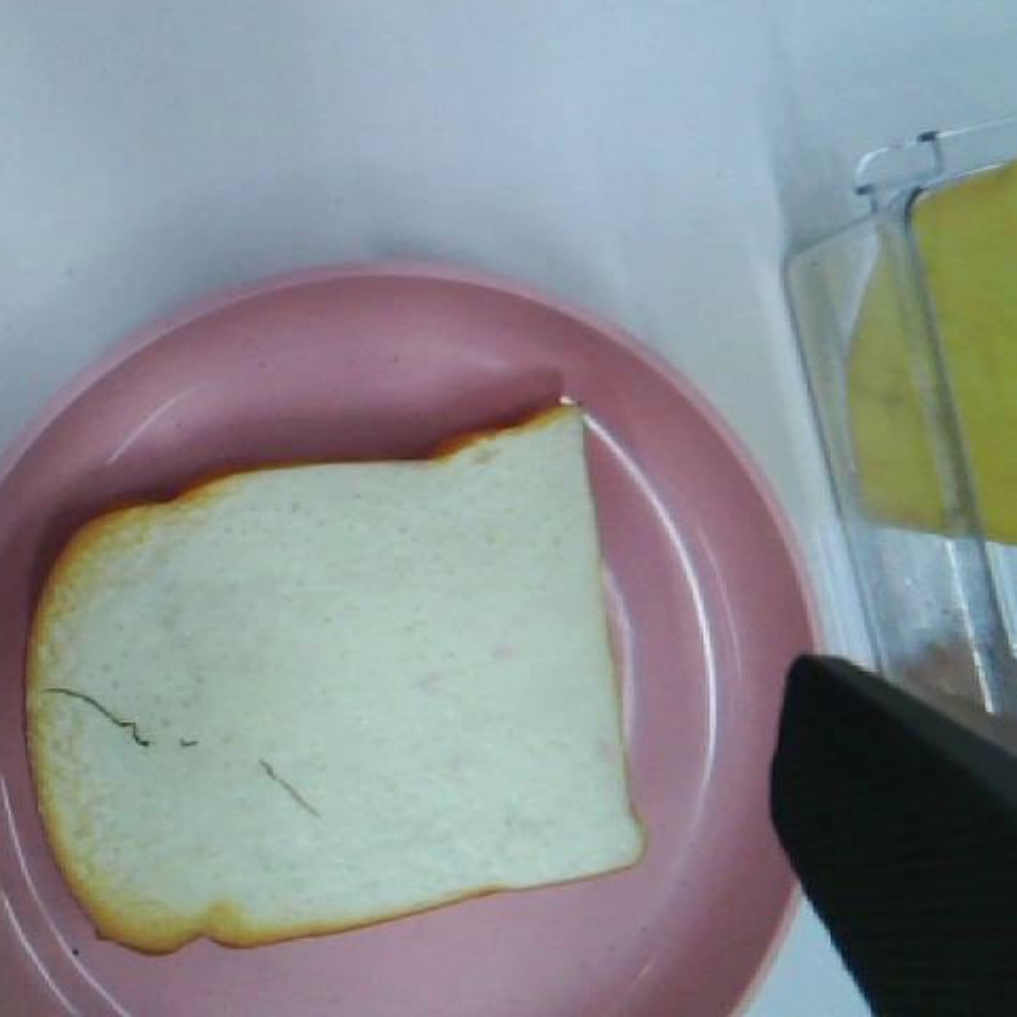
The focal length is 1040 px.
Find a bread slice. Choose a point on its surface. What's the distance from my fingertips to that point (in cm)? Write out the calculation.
Where the fingertips would meet: at (355, 737), depth ≈ 12.1 cm
Bread slice: at (325, 689), depth ≈ 23.0 cm
Ahead = object depth - fingertip depth = 23.0 - 12.1 = 10.9 cm
Right of the fingertips ≈ -0.7 cm
Down from the fingertips ≈ 1.8 cm
Straight-line distance = √(ahead² + right² + down²) = √(10.9² + (-0.7)² + 1.8²) = 11.1 cm
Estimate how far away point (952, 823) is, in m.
0.090
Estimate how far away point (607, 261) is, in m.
0.274
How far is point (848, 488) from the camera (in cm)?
28.6
